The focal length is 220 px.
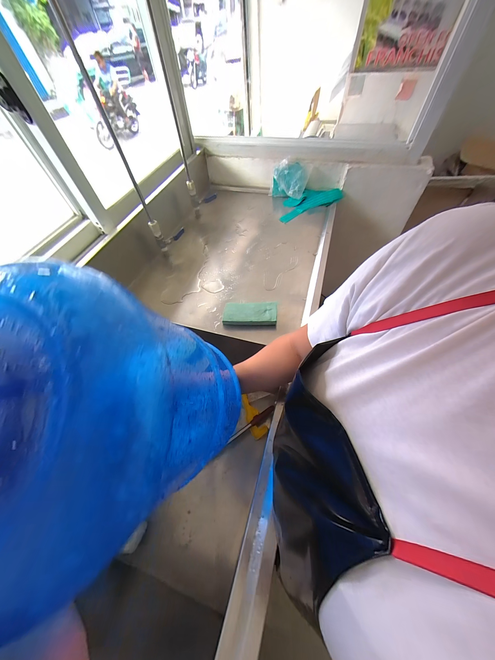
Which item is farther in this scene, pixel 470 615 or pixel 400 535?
pixel 400 535

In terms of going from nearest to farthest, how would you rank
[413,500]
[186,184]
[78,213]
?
[413,500] → [78,213] → [186,184]

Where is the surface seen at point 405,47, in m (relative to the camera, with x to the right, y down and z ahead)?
(0.741, -1.329, 1.029)

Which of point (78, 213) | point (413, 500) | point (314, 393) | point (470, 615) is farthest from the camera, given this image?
point (78, 213)

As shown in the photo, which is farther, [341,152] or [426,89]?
[426,89]

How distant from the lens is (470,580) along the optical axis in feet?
0.361

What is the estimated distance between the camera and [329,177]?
0.876 meters

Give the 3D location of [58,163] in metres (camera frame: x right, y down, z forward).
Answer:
(-0.442, -0.389, 0.511)

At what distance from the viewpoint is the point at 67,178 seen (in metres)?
0.536

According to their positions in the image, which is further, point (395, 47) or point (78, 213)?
point (395, 47)

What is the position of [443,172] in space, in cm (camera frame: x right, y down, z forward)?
(171.5, -138.6, 192.0)

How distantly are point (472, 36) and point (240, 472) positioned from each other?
4.663 feet

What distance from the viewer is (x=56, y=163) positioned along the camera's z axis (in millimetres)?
511

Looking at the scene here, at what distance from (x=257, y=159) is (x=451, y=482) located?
109.4 cm

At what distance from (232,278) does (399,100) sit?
4.605 feet

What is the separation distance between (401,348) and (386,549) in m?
0.133

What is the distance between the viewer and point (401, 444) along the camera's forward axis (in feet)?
0.497

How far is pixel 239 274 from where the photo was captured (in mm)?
709

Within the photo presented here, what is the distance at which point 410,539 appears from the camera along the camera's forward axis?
0.136 metres

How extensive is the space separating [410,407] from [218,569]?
0.782 meters

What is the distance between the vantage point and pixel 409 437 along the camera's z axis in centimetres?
14.9

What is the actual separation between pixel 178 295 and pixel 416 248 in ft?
2.123

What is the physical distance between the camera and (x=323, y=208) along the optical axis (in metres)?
0.873
